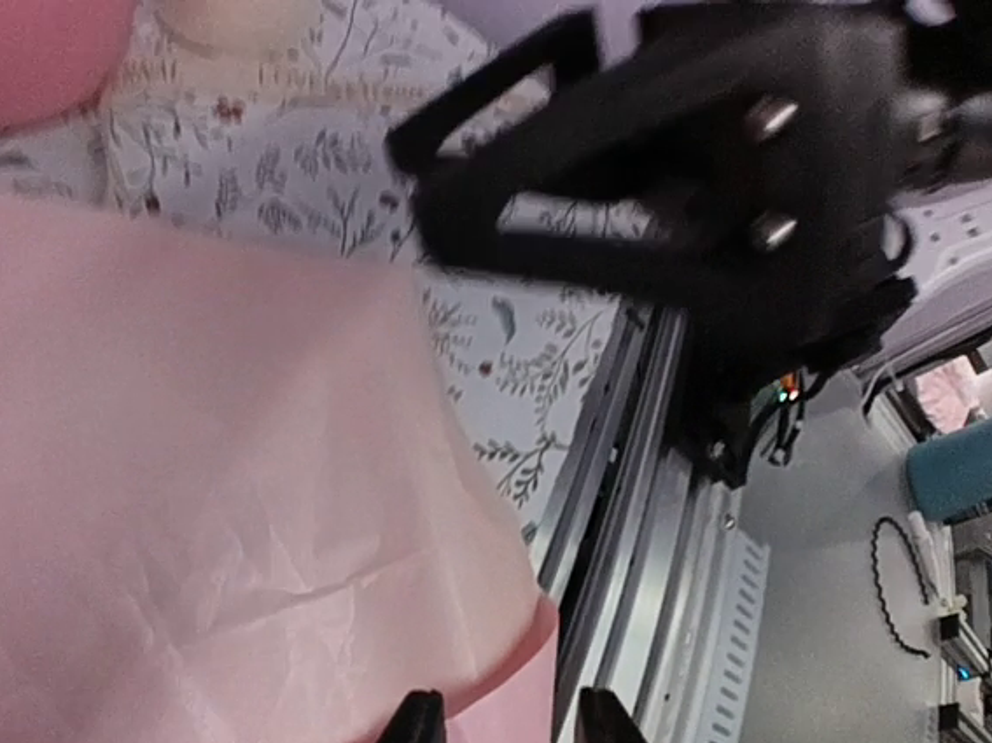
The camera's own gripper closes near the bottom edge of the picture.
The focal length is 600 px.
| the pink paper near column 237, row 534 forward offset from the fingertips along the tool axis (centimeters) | 9.8 |
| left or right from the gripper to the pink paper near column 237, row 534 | left |
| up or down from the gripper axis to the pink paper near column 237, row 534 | down |
